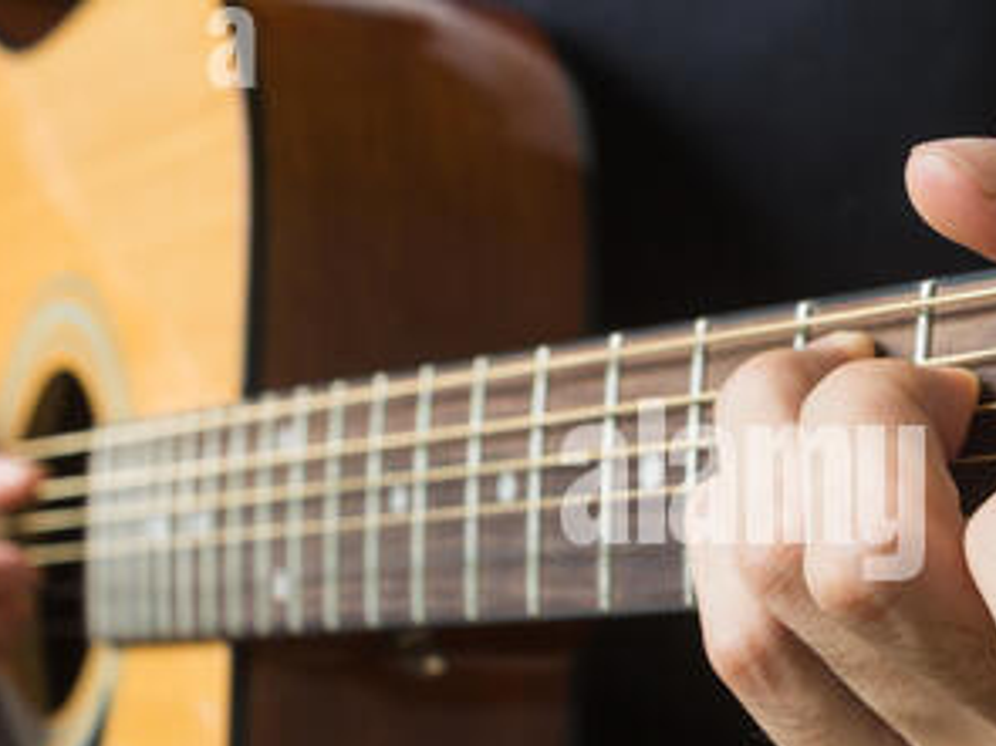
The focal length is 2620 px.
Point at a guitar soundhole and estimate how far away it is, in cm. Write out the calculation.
Pixel: (59, 578)
Endpoints: (52, 713), (65, 376)
Size in the image = sqrt((65 - 52)^2 + (713 - 376)^2) = 337 px
Real size ≈ 9.2 cm
Distance from the camera = focal length * real size / size in the image = 2620 * 9.2 / 337 = 71.5 cm
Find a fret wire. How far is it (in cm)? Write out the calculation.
Pixel: (693, 437)
Endpoints: (687, 602), (700, 318)
Size in the image = sqrt((700 - 687)^2 + (602 - 318)^2) = 284 px
Real size ≈ 5.1 cm
Distance from the camera = focal length * real size / size in the image = 2620 * 5.1 / 284 = 47.0 cm
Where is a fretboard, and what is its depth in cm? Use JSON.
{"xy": [626, 464], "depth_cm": 49.0}
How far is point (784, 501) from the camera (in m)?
0.416
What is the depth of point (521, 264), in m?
0.625
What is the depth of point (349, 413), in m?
0.578
